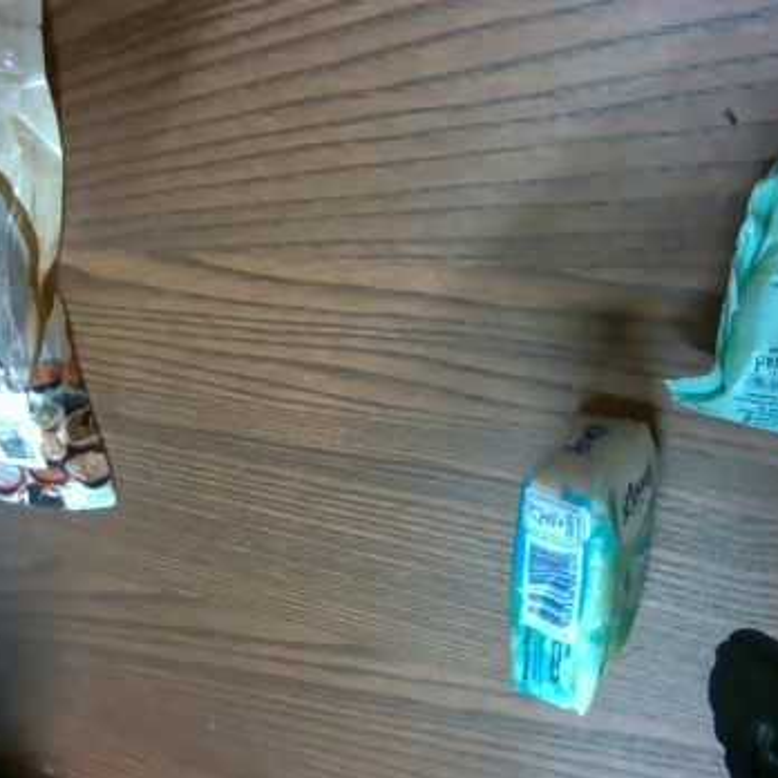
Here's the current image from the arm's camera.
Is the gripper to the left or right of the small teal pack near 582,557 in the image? left
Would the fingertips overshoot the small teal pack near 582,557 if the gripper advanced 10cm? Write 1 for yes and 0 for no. 1
